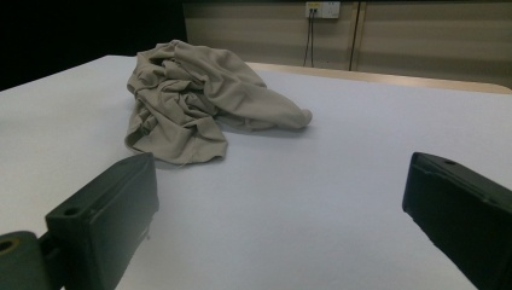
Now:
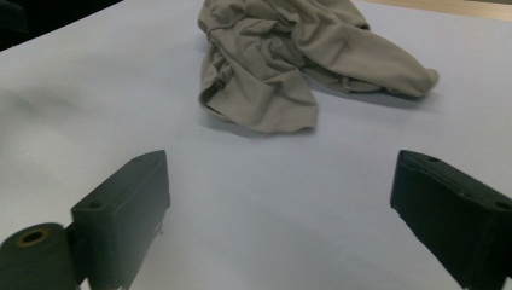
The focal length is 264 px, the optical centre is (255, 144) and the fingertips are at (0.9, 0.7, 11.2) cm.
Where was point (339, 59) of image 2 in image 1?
[241, 106]
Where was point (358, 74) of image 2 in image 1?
[255, 115]
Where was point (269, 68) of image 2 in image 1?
[186, 115]
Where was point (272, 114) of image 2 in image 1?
[189, 149]
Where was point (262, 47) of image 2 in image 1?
[180, 100]
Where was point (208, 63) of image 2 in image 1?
[134, 115]
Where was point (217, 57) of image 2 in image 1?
[143, 110]
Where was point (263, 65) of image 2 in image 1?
[181, 113]
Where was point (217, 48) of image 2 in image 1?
[144, 104]
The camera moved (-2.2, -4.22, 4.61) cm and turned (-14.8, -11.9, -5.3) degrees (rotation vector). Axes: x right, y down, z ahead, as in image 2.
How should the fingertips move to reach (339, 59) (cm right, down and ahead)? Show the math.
Match in image 1: (241, 106)
Lens distortion: small
Without the rotation = (241, 106) rotated by (14.8, 11.9, 5.3) degrees = (305, 32)
Parallax in x = 305 - 339 = -34 px
Pixels from centre = 305 - 255 = 50 px
Depth = (focal length * move right - pixels from centre * move ahead) / parallax = (264 * (-2.2) - 50 * 4.61) / (-34) = (-580.8 - 230.5) / (-34) = -811.3 / (-34) = 23.9 cm
Right of the camera = (x - centre x) * depth / focal length = (339 - 255) * 23.9 / 264 = 7.6 cm
Down from the camera = (y - centre y) * depth / focal length = (59 - 144) * 23.9 / 264 = -7.7 cm
Offset = (right, down, depth) - fingertips = (7.6, -7.7, 23.9) - (0.9, 0.7, 11.2) = (6.7, -8.4, 12.7) cm
Is that point where the fingertips would close? no
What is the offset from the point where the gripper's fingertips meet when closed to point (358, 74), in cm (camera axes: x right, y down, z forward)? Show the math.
Match in image 1: (255, 115)
Lens distortion: small
Without the rotation = (255, 115) rotated by (14.8, 11.9, 5.3) degrees = (319, 43)
Parallax in x = 319 - 358 = -39 px
Pixels from centre = 319 - 255 = 64 px
Depth = (focal length * move right - pixels from centre * move ahead) / parallax = (264 * (-2.2) - 64 * 4.61) / (-39) = (-580.8 - 295.04) / (-39) = -875.84 / (-39) = 22.5 cm
Right of the camera = (x - centre x) * depth / focal length = (358 - 255) * 22.5 / 264 = 8.8 cm
Down from the camera = (y - centre y) * depth / focal length = (74 - 144) * 22.5 / 264 = -6.0 cm
Offset = (right, down, depth) - fingertips = (8.8, -6.0, 22.5) - (0.9, 0.7, 11.2) = (7.9, -6.7, 11.3) cm
Is that point where the fingertips would close? no
